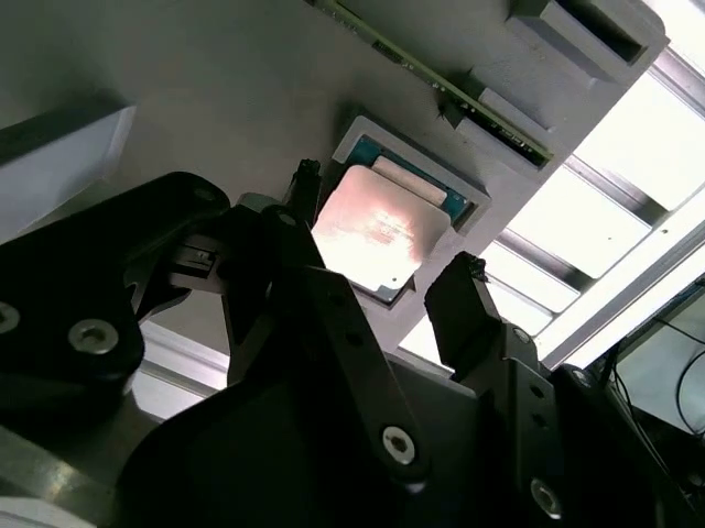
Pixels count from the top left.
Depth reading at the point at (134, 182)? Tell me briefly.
16.9 centimeters from the camera.
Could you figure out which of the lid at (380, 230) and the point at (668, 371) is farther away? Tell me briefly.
That's the point at (668, 371).
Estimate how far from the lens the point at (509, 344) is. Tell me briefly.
Approximately 10.9 centimeters.
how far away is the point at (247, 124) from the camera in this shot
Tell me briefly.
It's 15.6 centimeters away.
